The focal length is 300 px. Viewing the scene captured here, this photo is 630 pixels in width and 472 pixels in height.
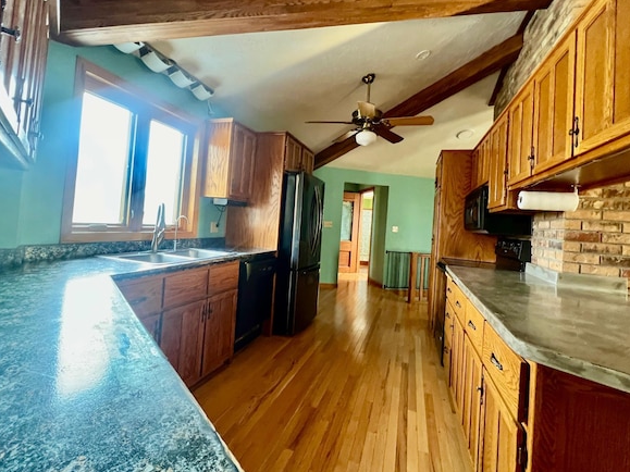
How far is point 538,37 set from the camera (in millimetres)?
2537

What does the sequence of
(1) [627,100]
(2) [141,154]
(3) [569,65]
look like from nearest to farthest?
(1) [627,100] < (3) [569,65] < (2) [141,154]

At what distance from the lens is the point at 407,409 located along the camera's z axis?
6.82 feet

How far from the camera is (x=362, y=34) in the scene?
8.78 ft

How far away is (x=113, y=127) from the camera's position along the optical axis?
7.68 ft

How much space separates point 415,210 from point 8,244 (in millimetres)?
6239

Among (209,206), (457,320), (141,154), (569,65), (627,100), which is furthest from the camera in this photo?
(209,206)

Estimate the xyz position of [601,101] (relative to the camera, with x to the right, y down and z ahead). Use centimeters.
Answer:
(111, -52, 117)

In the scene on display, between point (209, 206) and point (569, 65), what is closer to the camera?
point (569, 65)

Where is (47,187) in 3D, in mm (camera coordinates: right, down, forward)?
(-1624, -296, 1800)

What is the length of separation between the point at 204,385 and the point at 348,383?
3.62 ft

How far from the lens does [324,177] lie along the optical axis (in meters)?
6.27

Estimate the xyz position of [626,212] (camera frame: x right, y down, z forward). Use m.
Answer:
(1.71, -0.13, 1.66)

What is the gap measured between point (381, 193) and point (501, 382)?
19.7ft

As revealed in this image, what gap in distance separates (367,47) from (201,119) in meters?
1.78

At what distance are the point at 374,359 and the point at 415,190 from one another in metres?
4.54

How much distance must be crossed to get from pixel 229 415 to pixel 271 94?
307 centimetres

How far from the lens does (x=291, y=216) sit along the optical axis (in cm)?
332

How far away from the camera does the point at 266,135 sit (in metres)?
3.41

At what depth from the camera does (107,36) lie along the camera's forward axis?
1771mm

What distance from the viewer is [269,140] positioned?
3.39m

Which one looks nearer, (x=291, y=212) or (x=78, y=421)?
(x=78, y=421)

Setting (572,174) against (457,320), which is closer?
(572,174)
